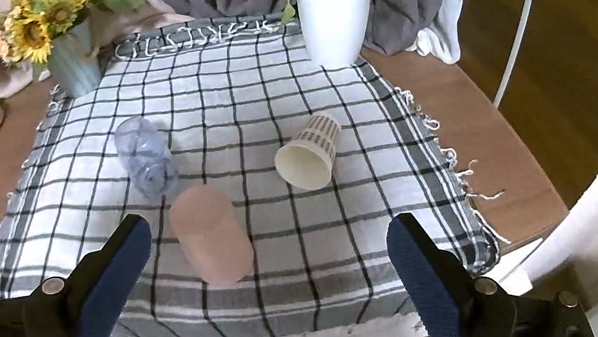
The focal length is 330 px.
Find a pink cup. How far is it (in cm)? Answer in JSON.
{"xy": [214, 244], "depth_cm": 28.6}
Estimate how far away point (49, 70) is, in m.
0.586
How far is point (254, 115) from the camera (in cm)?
54.5
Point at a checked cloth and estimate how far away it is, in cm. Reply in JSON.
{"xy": [226, 89], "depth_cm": 60.5}
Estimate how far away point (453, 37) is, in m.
0.594
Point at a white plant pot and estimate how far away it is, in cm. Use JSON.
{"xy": [333, 21], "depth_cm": 55.5}
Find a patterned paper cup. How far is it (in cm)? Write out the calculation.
Position in the image: (304, 161)
Edge pixels: (288, 182), (340, 128)
Size in pixels = √((340 − 288)² + (182 − 128)²) = 75 px
Physical size ≈ 10.1 cm
Depth = focal length × physical size / size in pixels = 330 × 10.1 / 75 = 44.4 cm
